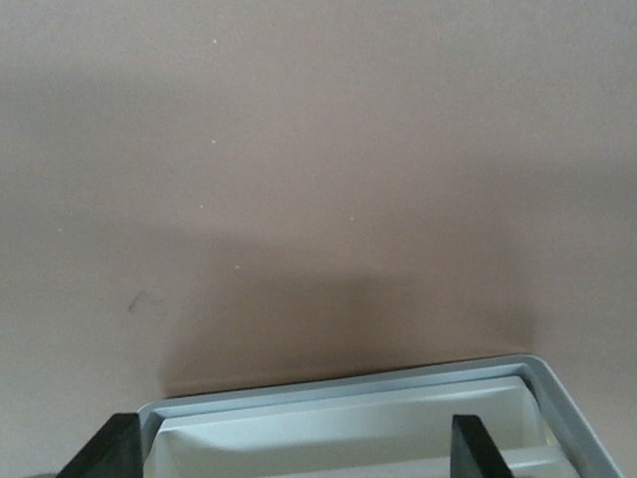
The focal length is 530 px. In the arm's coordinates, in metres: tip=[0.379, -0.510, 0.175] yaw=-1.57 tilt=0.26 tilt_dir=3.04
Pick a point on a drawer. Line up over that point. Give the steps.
Drawer: pixel (569, 416)
Spot straight below the gripper: (320, 247)
Error right in the picture ≈ 0.144 m
Error up in the picture ≈ -0.080 m
Picture right, in the arm's axes = (cos(yaw), sin(yaw)) = (cos(-1.57), sin(-1.57)) = (0.001, -1.000)
Picture up, in the arm's axes = (-sin(yaw), cos(yaw)) = (1.000, 0.001)
Move = error right * picture right + error up * picture up = 0.144 * (0.001, -1.000) + (-0.080) * (1.000, 0.001) = (-0.080, -0.144) m
Goal = tip + move = (0.379, -0.510) + (-0.080, -0.144) = (0.299, -0.654) m
Length of the move = sqrt((-0.080)^2 + (-0.144)^2) = 0.165 m
Already lined up (within 0.02 m)? 0.165 >= 0.02, so no
